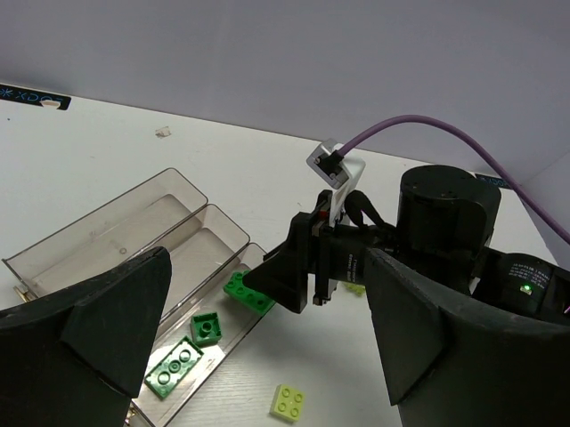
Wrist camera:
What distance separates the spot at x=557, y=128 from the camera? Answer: 74.3 cm.
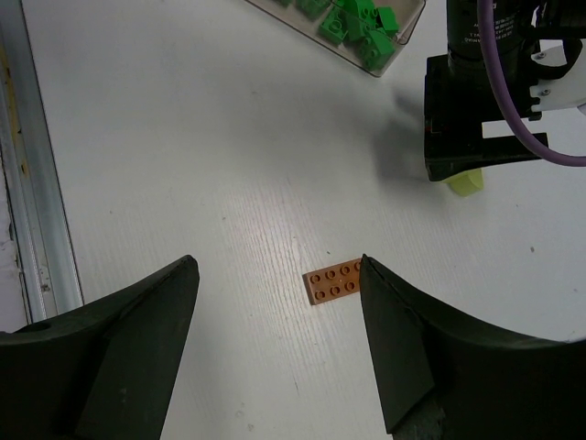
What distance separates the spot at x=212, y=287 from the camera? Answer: 33.3 cm.
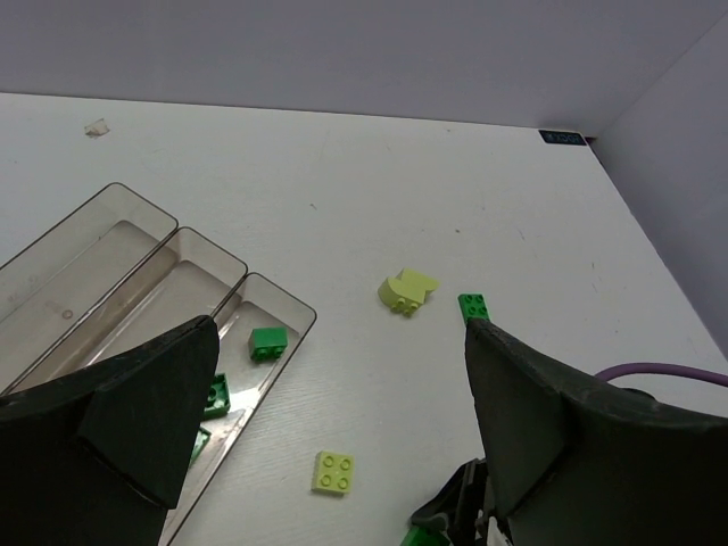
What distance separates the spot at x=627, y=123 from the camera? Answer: 84.6 cm.
